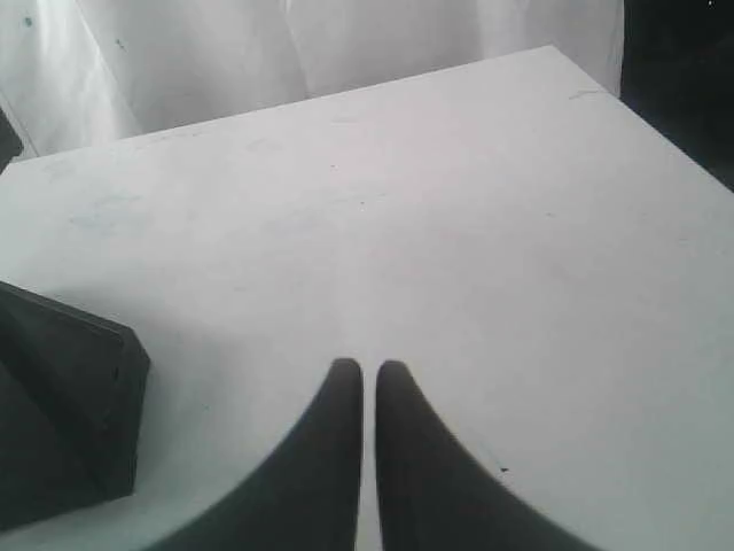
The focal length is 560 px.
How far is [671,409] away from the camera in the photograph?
26.4 cm

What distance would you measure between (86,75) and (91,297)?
41.2 centimetres

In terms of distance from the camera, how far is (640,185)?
1.318 feet

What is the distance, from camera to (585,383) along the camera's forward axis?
28.4cm

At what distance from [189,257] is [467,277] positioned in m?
0.222

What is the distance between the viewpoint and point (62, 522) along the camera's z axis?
285 millimetres

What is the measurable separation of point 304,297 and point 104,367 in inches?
4.98

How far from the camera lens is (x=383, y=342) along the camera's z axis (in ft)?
1.097

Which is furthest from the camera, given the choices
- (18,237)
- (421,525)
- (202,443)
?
(18,237)

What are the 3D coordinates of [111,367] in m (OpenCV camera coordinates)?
(-0.143, 0.066, 0.322)

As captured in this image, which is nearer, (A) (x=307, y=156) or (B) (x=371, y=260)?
(B) (x=371, y=260)

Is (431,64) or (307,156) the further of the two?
(431,64)

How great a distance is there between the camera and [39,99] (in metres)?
0.739

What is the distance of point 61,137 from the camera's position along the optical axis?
772 millimetres

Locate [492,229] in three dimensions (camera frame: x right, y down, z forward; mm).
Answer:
(89, -16, 398)

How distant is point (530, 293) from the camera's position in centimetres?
34.1

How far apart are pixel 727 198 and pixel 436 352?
22.2 centimetres

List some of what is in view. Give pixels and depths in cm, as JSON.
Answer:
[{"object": "rack", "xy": [69, 402], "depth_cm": 26.6}, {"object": "table", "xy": [459, 207], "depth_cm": 42.7}]
